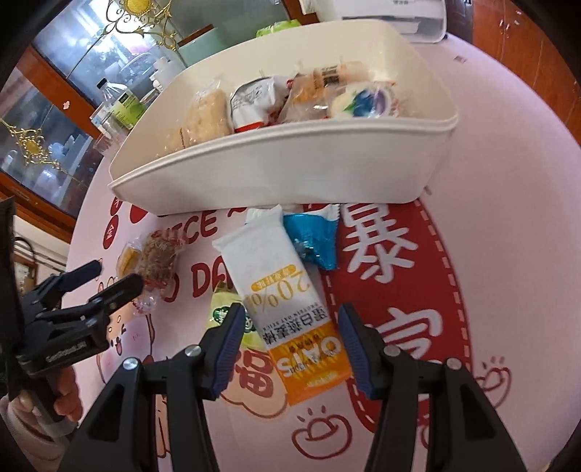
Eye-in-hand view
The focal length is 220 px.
i need the depth for the blue-and-white packet at x=312, y=239
Roughly is fine.
=> ~148 mm.
i need the depth for the surface at x=437, y=329
Roughly is fine.
=> ~120 mm.
i need the depth for the white-and-orange oat bar packet at x=286, y=301
Roughly is fine.
=> ~127 mm.
i need the depth for the surface at x=153, y=165
Roughly is fine.
=> ~133 mm.
i need the depth for the surface at x=312, y=287
Roughly is fine.
=> ~128 mm.
